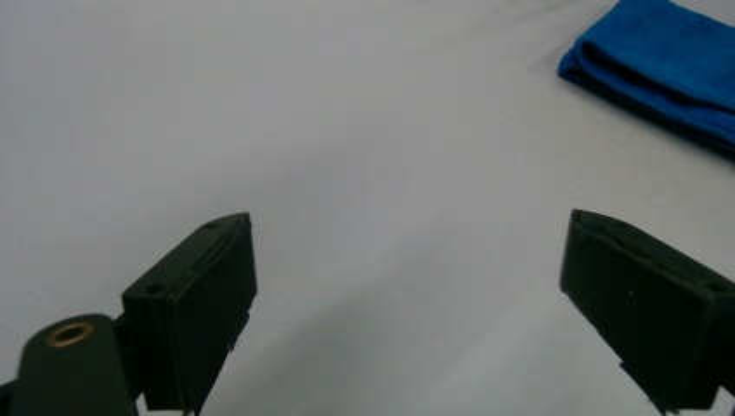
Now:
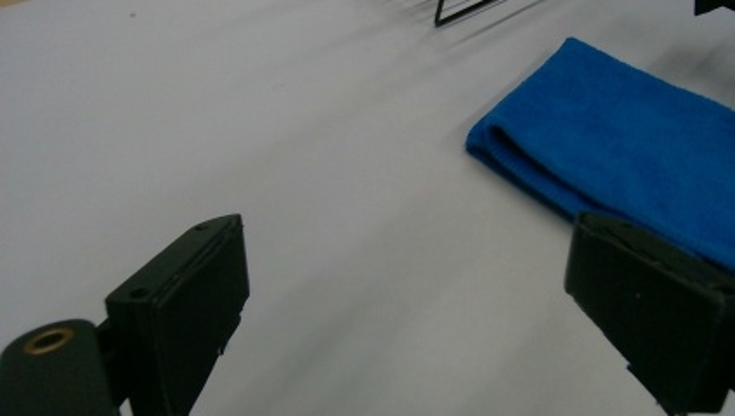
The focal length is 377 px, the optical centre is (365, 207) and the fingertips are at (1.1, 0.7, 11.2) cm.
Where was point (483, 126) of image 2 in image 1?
[575, 47]
